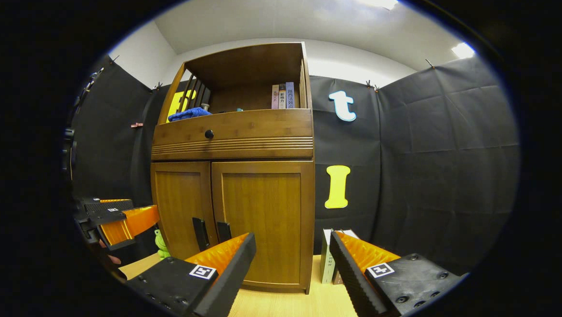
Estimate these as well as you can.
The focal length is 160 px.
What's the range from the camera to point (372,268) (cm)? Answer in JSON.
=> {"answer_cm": 5.5}
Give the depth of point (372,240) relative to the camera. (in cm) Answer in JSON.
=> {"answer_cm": 84.5}
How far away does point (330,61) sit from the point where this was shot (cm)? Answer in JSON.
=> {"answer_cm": 107.4}
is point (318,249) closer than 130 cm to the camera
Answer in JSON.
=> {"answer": true}
